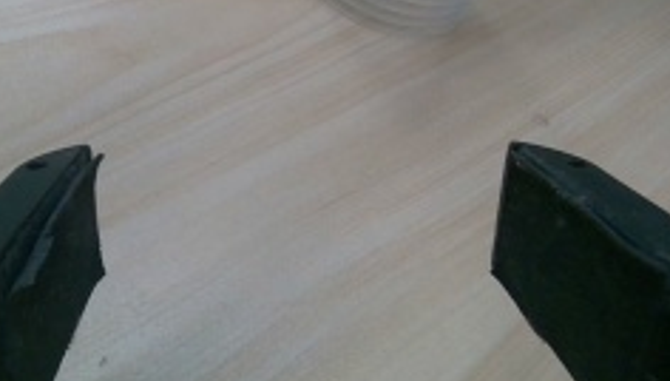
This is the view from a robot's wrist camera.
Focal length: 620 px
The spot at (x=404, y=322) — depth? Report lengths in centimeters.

17.2 cm

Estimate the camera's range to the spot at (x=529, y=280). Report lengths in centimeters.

9.8 cm

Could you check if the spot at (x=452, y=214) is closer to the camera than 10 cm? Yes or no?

no

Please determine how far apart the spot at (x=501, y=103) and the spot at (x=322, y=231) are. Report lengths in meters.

0.097 m

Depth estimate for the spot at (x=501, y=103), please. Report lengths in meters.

0.236 m

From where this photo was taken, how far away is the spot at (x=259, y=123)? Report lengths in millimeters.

193 mm

